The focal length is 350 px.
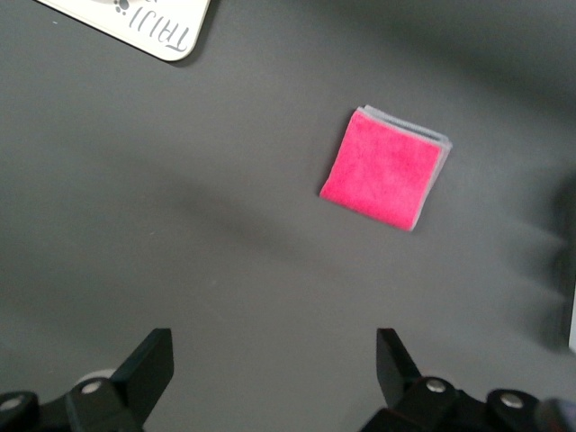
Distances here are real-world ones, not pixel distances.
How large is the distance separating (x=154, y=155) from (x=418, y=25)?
1.186ft

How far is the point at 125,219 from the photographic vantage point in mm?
490

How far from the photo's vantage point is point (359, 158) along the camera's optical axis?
0.415m

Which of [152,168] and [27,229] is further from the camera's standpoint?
[27,229]

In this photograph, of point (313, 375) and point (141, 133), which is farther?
point (313, 375)

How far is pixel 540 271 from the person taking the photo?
43.1cm

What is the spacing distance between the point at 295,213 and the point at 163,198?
0.183 metres

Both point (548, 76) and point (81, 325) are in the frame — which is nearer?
point (548, 76)

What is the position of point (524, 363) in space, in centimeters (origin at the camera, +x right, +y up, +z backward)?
(31.0, -19.4, -45.9)

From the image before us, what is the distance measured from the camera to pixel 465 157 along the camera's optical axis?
0.414 metres

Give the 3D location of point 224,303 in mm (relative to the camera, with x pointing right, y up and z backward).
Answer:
(-95, -124, -498)

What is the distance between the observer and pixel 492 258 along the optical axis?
435 millimetres

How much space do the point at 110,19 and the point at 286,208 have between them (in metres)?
0.325

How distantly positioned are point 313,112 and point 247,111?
8.3 cm

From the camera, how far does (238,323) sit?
19.74 inches

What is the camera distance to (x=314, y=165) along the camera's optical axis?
0.439 m

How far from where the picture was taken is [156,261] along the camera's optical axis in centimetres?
49.8

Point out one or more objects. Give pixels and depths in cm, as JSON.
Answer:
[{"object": "folded pink cloth", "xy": [384, 180], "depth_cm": 41.6}]
